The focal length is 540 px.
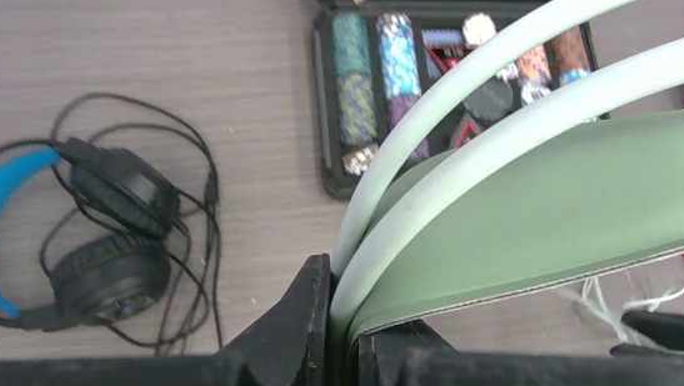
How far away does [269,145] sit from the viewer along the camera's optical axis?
60.2 centimetres

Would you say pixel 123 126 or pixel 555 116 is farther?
pixel 123 126

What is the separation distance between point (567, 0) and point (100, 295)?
44.2 centimetres

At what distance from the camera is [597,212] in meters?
0.094

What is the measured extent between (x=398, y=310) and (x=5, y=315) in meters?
0.527

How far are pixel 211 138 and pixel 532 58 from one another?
0.367 m

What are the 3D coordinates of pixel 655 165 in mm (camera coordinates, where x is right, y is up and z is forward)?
(56, 5, 95)

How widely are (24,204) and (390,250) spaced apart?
559mm

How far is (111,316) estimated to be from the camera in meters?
0.482

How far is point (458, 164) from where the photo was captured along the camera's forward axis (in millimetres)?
91

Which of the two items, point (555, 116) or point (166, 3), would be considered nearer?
point (555, 116)

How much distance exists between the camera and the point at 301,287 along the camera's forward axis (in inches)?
4.03

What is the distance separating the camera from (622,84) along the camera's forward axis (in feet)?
0.255

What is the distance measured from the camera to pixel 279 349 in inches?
2.98

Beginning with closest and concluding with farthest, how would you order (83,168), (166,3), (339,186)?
(83,168), (339,186), (166,3)

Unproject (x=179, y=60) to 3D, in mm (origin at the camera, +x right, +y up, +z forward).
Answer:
(-183, 150, 615)

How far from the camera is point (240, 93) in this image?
61.5cm

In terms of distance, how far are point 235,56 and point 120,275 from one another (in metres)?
0.292

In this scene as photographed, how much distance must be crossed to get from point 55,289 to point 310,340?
450 millimetres

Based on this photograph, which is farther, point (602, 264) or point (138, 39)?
point (138, 39)

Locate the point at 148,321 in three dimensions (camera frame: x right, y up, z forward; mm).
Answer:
(-191, -127, 533)

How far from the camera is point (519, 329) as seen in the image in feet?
1.923

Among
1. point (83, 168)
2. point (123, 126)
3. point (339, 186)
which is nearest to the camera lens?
point (83, 168)
